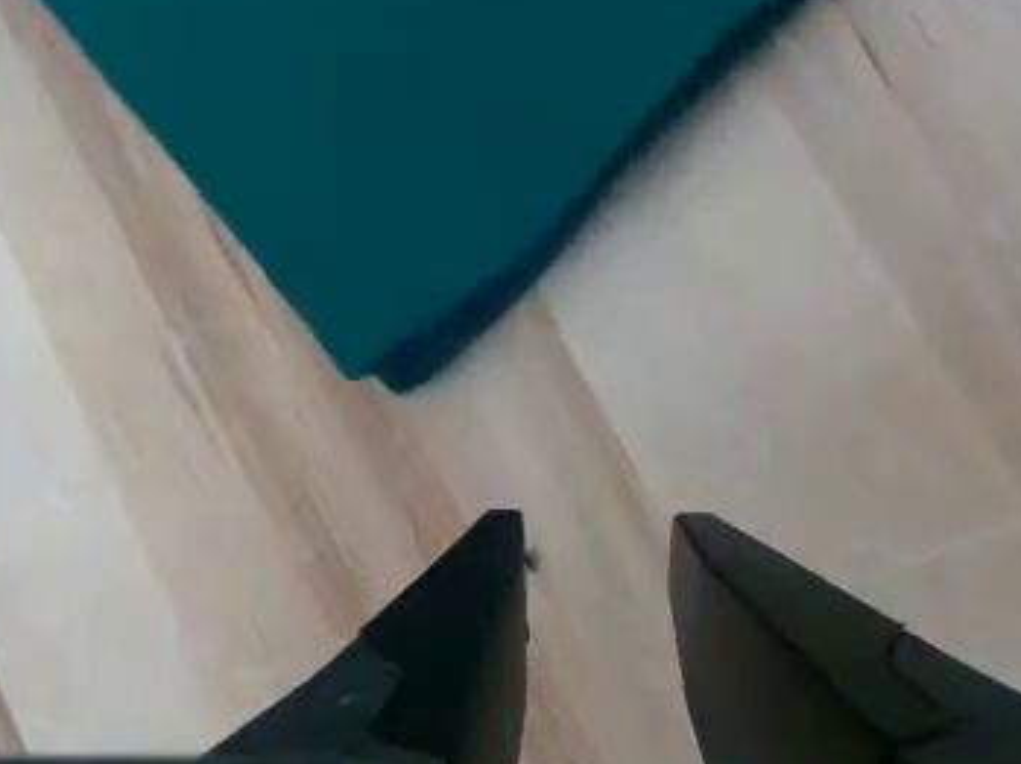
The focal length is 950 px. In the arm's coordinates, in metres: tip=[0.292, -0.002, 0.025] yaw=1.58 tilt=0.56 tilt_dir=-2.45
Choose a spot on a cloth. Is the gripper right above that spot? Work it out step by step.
Cloth: pixel (402, 42)
Where the gripper would land: (674, 534)
Offset right in the image ≈ -0.042 m
Offset up in the image ≈ 0.079 m
Image right, in the arm's axes = (cos(yaw), sin(yaw)) = (cos(1.58), sin(1.58)) = (-0.009, 1.000)
Image up, in the arm's axes = (-sin(yaw), cos(yaw)) = (-1.000, -0.009)
Move = offset right × image right + offset up × image up = -0.042 × (-0.009, 1.000) + 0.079 × (-1.000, -0.009) = (-0.079, -0.043) m
Goal = tip + move = (0.292, -0.002) + (-0.079, -0.043) = (0.213, -0.045) m
Length of the move = √((-0.079)² + (-0.043)²) = 0.090 m
Lined up (within 0.02 m)? 0.090 ≥ 0.02, so no
